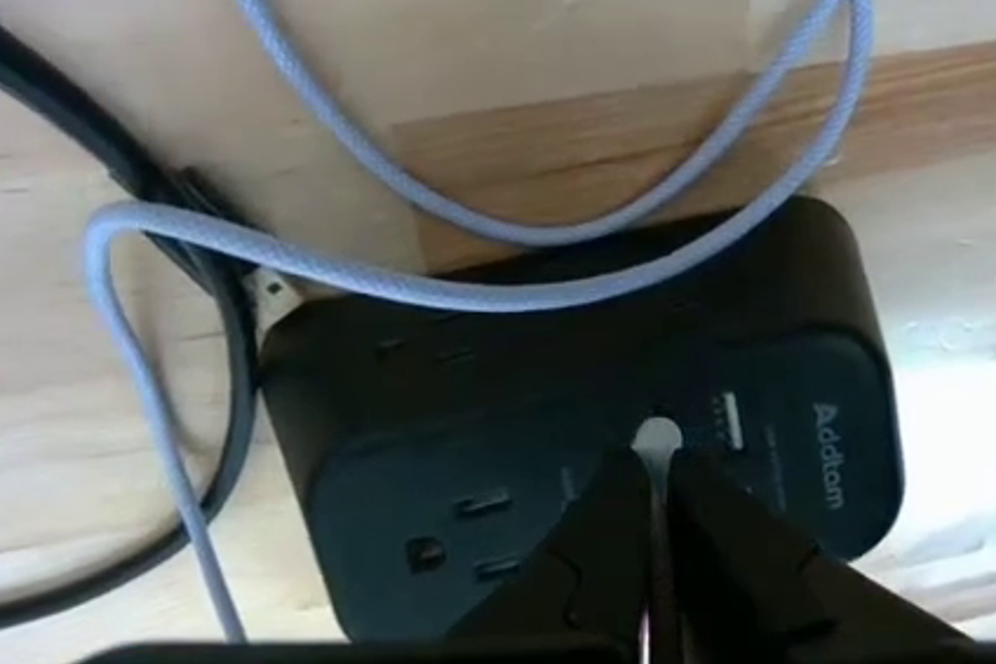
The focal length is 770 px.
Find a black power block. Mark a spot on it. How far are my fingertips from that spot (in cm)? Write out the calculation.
Where the fingertips would meet: at (670, 486), depth ≈ 10.9 cm
Black power block: at (449, 416), depth ≈ 13.6 cm
Ahead = object depth - fingertip depth = 13.6 - 10.9 = 2.7 cm
Right of the fingertips ≈ -3.6 cm
Down from the fingertips ≈ -0.8 cm
Distance = sqrt(ahead^2 + right^2 + down^2) = sqrt(2.7^2 + (-3.6)^2 + (-0.8)^2) = 4.6 cm
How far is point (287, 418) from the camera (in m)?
0.148
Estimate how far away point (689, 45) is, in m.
0.152
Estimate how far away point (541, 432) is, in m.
0.137
